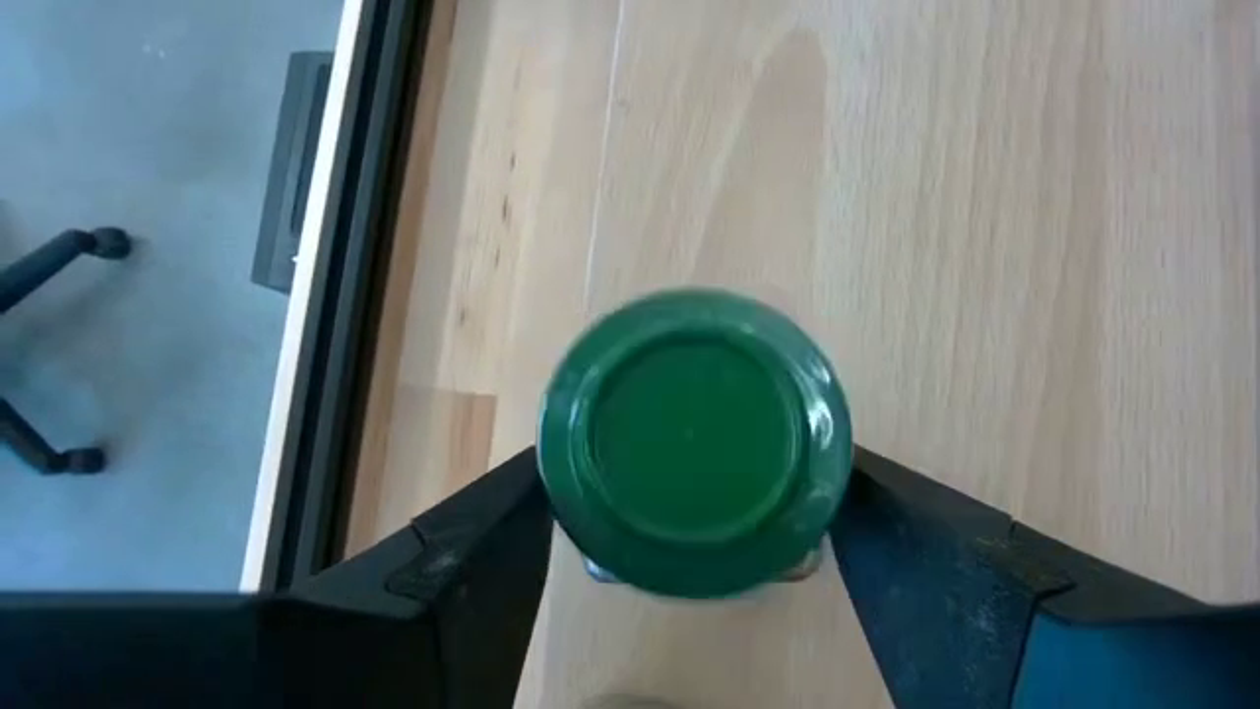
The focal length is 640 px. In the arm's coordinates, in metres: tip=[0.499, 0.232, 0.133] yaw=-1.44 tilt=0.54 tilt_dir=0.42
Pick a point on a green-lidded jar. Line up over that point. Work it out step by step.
Green-lidded jar: pixel (697, 432)
Where the gripper would land: (692, 470)
Offset right in the picture ≈ 0.004 m
Offset up in the picture ≈ 0.005 m
Picture right, in the arm's axes = (cos(yaw), sin(yaw)) = (cos(-1.44), sin(-1.44)) = (0.130, -0.991)
Picture up, in the arm's axes = (-sin(yaw), cos(yaw)) = (0.991, 0.130)
Move = offset right * picture right + offset up * picture up = 0.004 * (0.130, -0.991) + 0.005 * (0.991, 0.130) = (0.005, -0.003) m
Goal = tip + move = (0.499, 0.232) + (0.005, -0.003) = (0.504, 0.229) m
Distance to move = sqrt(0.005^2 + (-0.003)^2) = 0.006 m
Already lined up (within 0.02 m)? 0.006 < 0.02, so yes
